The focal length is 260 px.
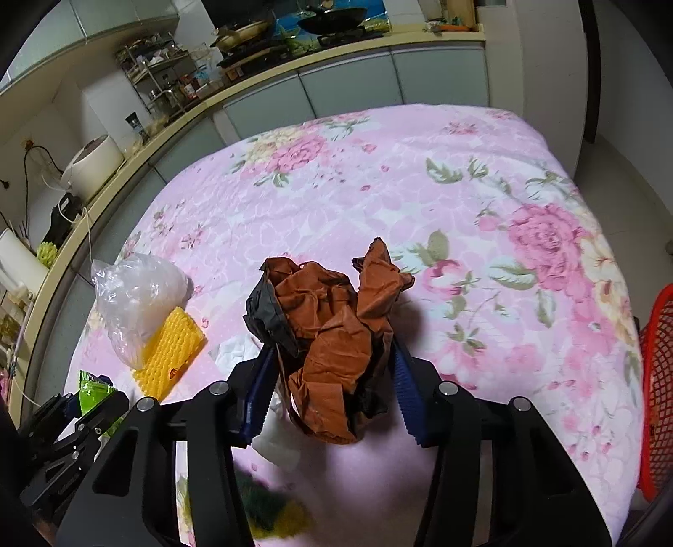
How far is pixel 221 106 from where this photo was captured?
866 mm

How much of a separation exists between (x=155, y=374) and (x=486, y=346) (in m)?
0.231

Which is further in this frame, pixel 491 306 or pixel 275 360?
pixel 491 306

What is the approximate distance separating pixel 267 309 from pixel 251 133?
114.9 centimetres

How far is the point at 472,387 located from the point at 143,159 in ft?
2.999

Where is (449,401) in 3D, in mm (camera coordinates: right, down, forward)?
(36, 39, 68)

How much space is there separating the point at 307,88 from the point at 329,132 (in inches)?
29.27

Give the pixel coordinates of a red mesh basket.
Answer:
(661, 379)

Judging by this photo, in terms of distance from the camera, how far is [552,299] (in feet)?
0.371

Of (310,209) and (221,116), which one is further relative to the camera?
(221,116)

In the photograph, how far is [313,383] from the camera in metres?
0.091

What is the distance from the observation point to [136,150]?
795 mm

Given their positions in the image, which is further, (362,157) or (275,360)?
(362,157)

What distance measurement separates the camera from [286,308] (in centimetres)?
10.4

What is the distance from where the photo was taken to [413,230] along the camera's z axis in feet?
0.586

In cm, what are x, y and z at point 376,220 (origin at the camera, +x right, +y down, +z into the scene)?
(3.3, -4.3, 19.6)

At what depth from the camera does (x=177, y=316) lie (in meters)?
0.180

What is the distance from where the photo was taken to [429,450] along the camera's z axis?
0.322 ft
